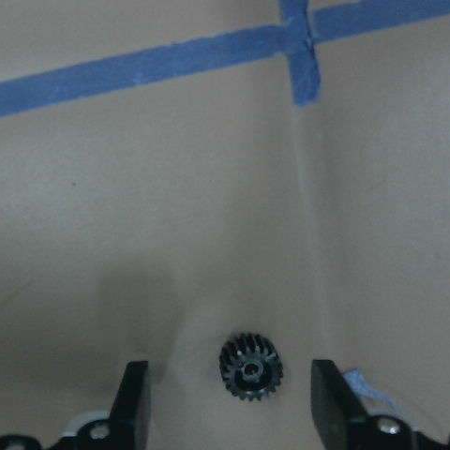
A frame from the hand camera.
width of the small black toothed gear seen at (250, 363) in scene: 2.1 centimeters.
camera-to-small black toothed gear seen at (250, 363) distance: 15.6 centimeters.
